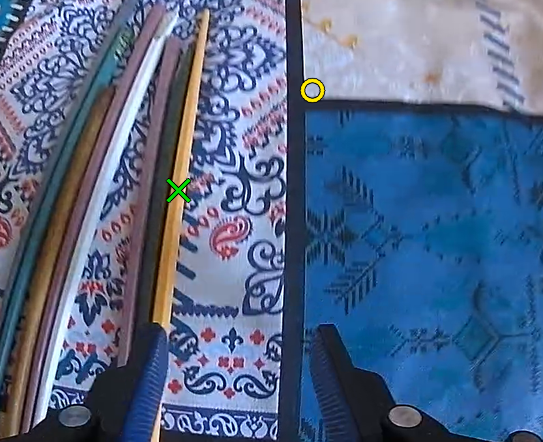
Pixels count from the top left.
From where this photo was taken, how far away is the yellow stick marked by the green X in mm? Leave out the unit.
160
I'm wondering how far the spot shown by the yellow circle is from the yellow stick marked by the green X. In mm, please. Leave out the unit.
71
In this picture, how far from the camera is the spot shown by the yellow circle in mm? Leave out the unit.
173
